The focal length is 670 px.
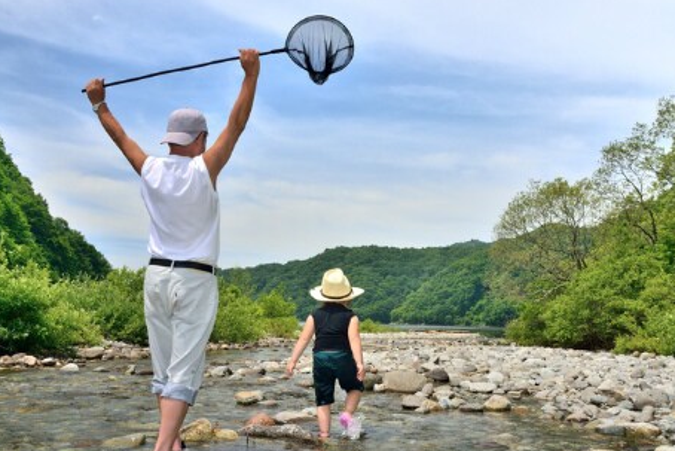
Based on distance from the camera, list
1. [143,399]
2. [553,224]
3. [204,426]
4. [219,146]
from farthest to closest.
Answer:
1. [553,224]
2. [143,399]
3. [204,426]
4. [219,146]

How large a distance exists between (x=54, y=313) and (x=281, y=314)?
32.6 m

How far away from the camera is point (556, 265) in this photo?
157ft

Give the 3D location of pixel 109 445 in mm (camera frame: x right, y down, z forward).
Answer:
(-2162, 2084, 6254)

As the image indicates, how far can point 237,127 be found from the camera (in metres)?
4.91

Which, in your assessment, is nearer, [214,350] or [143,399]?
[143,399]

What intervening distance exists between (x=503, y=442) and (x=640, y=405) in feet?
11.6

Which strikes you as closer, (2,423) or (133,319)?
(2,423)

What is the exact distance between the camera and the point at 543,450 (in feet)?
22.4

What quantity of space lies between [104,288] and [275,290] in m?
26.1

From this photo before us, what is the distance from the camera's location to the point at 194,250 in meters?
5.02

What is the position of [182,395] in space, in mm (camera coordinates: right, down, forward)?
(-1170, 1276, 4989)

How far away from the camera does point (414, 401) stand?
33.2 ft

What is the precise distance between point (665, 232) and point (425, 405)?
33.6 m

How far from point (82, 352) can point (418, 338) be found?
4011cm

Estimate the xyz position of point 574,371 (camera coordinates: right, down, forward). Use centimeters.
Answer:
(502, 309, 1424)

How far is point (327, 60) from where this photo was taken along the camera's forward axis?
230 inches

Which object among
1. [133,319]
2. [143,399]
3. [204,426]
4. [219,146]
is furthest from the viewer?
[133,319]

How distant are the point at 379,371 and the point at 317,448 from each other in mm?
8536

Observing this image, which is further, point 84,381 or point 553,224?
point 553,224

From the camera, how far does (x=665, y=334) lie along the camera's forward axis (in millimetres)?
22673

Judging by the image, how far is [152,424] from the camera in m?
7.76

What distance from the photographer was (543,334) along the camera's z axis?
33.0m
